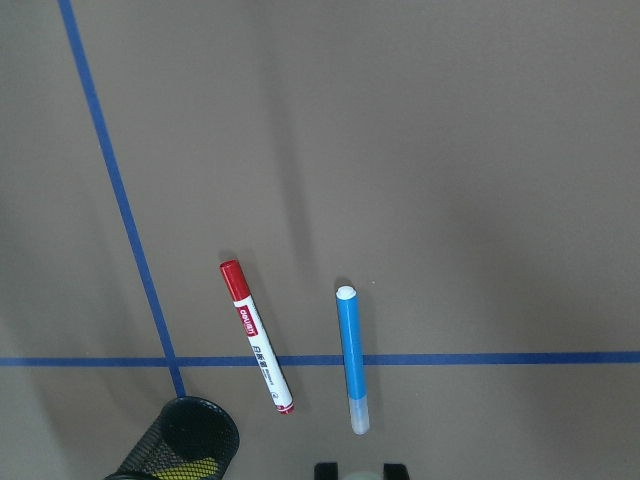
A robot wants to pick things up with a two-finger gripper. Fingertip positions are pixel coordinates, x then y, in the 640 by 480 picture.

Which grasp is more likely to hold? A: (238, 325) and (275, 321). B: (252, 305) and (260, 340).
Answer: A

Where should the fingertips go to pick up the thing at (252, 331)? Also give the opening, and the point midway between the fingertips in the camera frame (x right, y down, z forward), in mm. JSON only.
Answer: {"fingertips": [[243, 340], [280, 333]], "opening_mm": 35, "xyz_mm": [-49, 83, 389]}

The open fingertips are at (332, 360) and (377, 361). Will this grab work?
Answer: Yes

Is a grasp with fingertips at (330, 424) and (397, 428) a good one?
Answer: No

